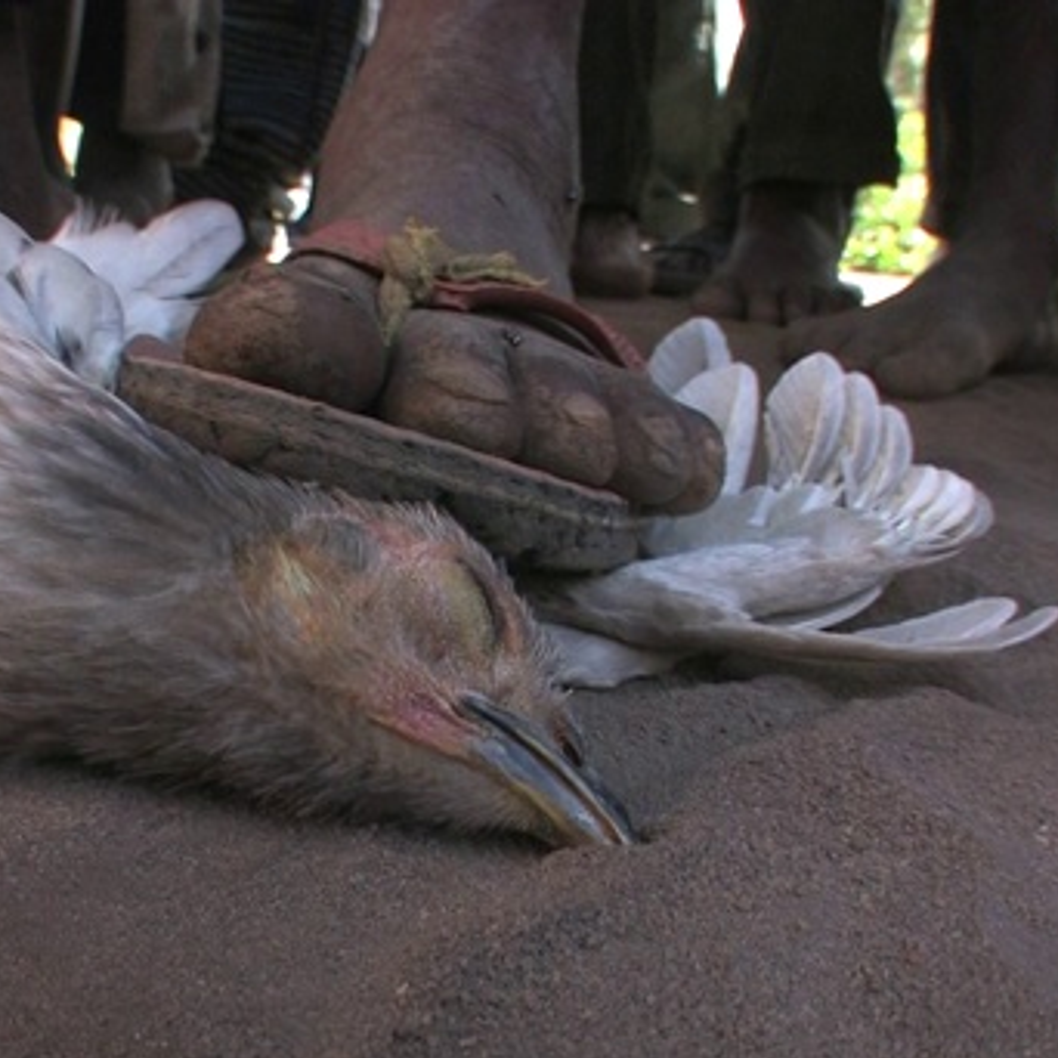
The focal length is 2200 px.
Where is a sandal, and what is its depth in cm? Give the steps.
Position in the image: (385, 447)
Edges: (137, 341), (638, 521)
Apparent span = sqrt((638 - 137)^2 + (521 - 341)^2) = 532 px
Actual span: about 10.0 cm
Depth = focal length * actual span / apparent span = 2200 * 10.0 / 532 = 41.4 cm
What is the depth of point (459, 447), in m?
0.415
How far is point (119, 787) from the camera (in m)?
0.388
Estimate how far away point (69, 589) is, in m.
0.372
